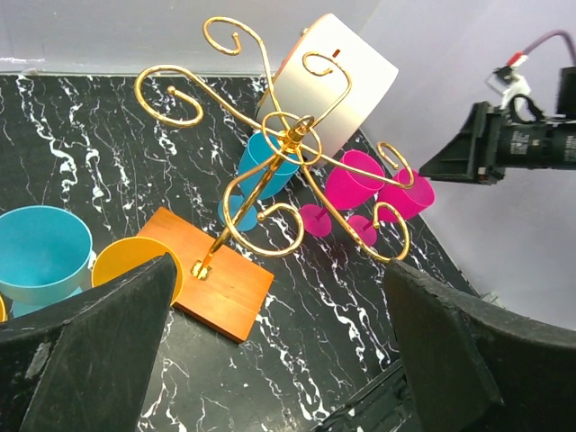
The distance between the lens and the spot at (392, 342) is 63.3 centimetres.
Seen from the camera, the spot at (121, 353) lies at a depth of 10.1 centimetres.
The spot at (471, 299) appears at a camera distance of 9.6 centimetres.
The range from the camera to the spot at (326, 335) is 58.2 centimetres.
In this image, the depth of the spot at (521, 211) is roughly 74.0 centimetres.
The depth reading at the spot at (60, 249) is 36.5 centimetres.
